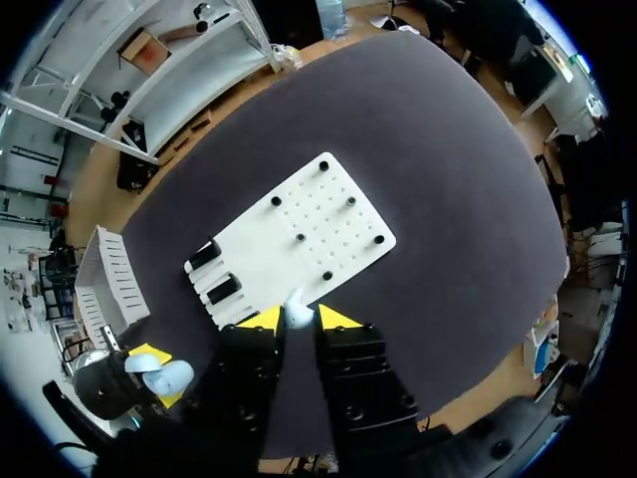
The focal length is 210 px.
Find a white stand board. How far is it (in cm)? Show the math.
Pixel: (273, 261)
Opposite edges: (252, 206), (318, 298)
Apparent span = sqrt((318 - 252)**2 + (298 - 206)**2) = 113 px
Physical span ~ 15.8 cm
Distance from the camera = focal length * physical span / apparent span = 210 * 15.8 / 113 = 29.4 cm
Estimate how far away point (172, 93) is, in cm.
116.5
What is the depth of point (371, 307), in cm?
26.3
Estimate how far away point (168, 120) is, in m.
1.143
